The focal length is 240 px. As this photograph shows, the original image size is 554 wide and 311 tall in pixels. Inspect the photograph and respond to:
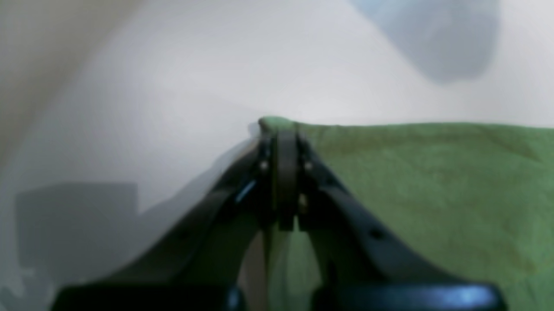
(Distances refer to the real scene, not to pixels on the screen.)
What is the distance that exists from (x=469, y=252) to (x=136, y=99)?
0.205m

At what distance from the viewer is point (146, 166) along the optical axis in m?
0.108

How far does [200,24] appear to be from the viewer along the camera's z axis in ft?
0.378

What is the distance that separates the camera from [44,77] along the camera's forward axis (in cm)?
10.3

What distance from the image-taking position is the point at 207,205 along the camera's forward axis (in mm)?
72

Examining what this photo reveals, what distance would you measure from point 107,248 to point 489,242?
0.215m

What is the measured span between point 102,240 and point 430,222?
6.77 inches

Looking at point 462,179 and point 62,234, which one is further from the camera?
point 462,179

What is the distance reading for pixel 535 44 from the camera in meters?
0.148

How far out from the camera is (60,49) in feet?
0.345

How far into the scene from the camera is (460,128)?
0.141 metres

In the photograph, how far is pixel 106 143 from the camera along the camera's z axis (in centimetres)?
10.6

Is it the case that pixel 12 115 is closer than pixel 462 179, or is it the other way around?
pixel 12 115

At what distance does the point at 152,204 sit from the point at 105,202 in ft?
0.066

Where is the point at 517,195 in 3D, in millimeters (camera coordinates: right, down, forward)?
(155, 24, 152)

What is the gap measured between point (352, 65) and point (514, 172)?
13.1cm

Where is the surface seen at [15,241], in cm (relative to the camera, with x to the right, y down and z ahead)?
(-11.4, 3.6, 9.8)

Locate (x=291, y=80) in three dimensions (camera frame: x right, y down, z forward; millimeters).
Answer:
(5, -40, 121)

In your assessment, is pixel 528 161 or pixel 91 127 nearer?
pixel 91 127

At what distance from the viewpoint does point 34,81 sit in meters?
0.103

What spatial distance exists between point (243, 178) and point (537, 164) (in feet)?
0.640
